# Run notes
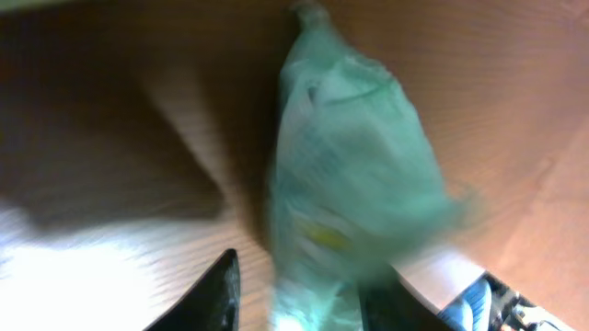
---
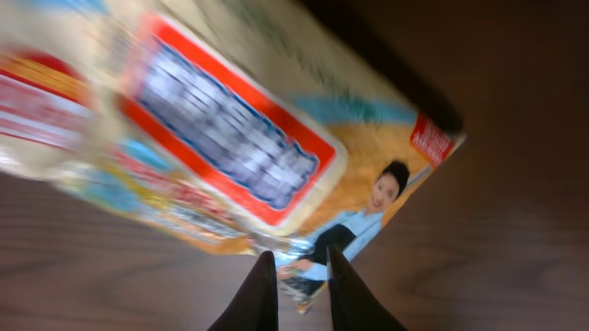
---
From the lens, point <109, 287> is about 224 millimeters away.
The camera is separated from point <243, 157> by 134 millimeters.
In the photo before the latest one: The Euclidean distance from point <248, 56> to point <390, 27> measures 62 millimeters.
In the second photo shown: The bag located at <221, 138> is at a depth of 129 millimeters.
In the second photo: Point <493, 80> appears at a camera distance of 159 millimeters.
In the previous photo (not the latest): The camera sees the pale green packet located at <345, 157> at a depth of 98 millimeters.
